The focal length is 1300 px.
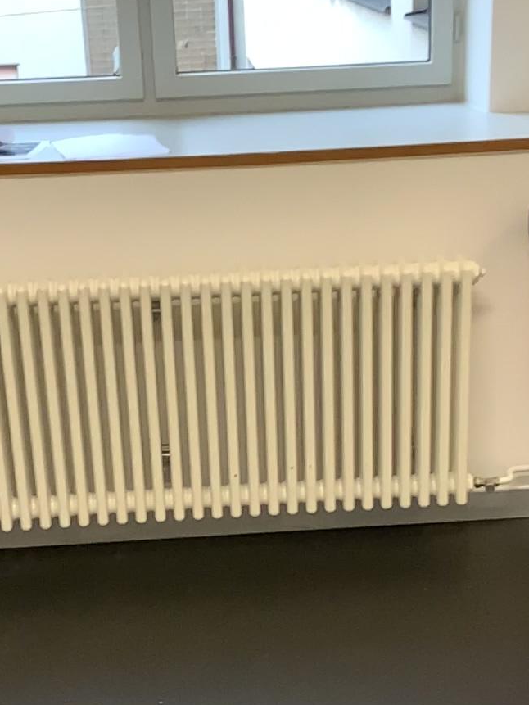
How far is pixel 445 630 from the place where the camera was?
2819mm

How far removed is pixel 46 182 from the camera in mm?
3007

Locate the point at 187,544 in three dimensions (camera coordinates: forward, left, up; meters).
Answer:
(3.24, 0.19, -0.48)

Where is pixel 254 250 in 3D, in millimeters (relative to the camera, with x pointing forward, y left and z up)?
(3082, 24, 241)

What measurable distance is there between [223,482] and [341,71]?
1.28m

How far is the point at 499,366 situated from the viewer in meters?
3.22

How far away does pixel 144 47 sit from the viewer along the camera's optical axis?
144 inches

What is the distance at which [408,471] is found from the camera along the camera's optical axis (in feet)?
10.5

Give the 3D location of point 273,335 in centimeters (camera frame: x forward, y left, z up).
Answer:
(304, -2, 4)

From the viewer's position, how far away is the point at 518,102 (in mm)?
3464

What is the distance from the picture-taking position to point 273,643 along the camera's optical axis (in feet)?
9.14

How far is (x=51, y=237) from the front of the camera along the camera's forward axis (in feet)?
10.00

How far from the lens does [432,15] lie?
11.5 feet
